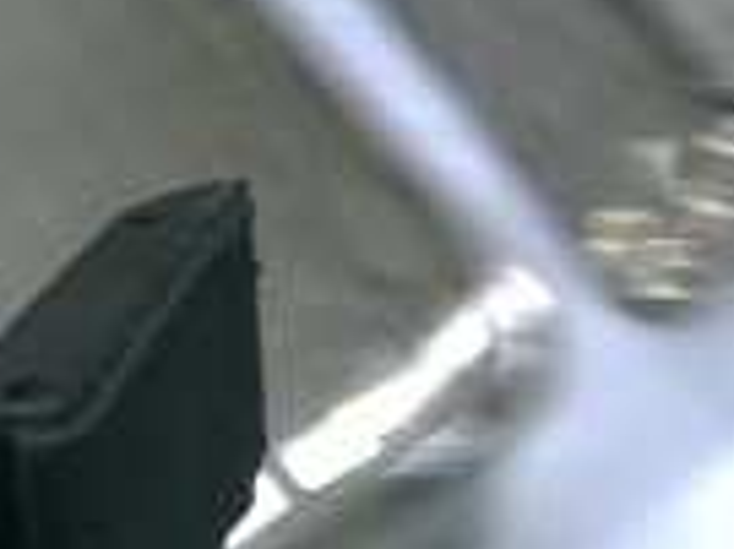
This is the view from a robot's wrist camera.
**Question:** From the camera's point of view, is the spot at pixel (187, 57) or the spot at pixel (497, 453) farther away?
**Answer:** spot at pixel (187, 57)

